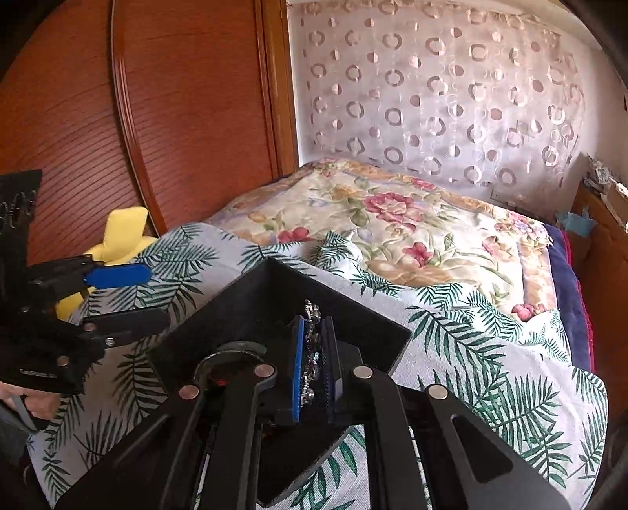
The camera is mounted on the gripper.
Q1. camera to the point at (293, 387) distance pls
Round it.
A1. It's about 7 cm away.

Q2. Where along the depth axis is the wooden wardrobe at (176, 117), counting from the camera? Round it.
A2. The wooden wardrobe at (176, 117) sits about 66 cm away.

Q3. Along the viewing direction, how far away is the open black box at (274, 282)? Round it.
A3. The depth is 19 cm.

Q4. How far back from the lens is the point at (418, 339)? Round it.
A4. Maybe 19 cm.

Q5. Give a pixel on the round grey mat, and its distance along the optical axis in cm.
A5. I can't tell, because I don't see any round grey mat.

